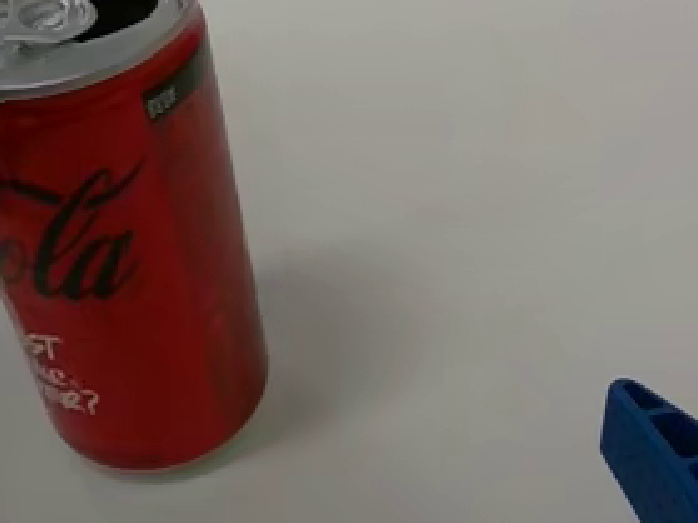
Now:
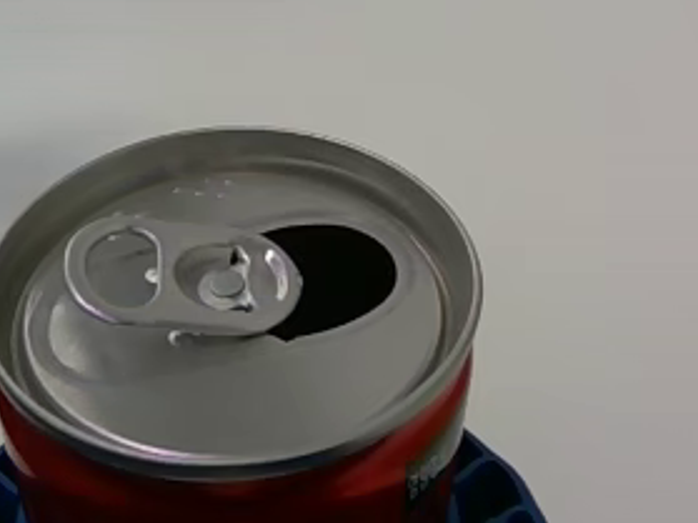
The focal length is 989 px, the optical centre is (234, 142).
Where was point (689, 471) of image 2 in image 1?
[578, 131]
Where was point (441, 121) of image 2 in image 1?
out of view
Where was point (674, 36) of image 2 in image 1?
out of view
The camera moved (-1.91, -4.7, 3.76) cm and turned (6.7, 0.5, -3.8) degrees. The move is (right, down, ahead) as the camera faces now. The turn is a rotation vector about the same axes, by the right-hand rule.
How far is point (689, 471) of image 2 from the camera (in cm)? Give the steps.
In image 1: (578, 131)
Lens distortion: small
Without the rotation = (578, 131) rotated by (-6.7, -0.5, 3.8) degrees = (567, 270)
Disparity in y = 270 − 471 = -201 px
Pixels from centre = 270 − 142 = 128 px
Depth = (focal length × move down − pixels from centre × move ahead) ÷ disparity = (989 × (-4.7) − 128 × 3.76) ÷ (-201) = (-4648.3 − 481.28) ÷ (-201) = -5129.58 ÷ (-201) = 25.5 cm
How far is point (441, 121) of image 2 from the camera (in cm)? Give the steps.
In image 1: out of view, so can't triangulate
Estimated depth ≈ 41.8 cm
